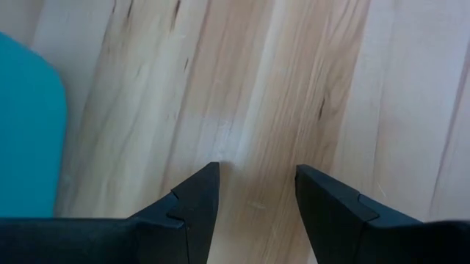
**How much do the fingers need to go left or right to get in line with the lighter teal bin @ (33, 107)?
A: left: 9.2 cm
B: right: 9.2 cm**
A

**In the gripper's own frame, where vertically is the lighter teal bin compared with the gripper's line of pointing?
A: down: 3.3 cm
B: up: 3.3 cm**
B

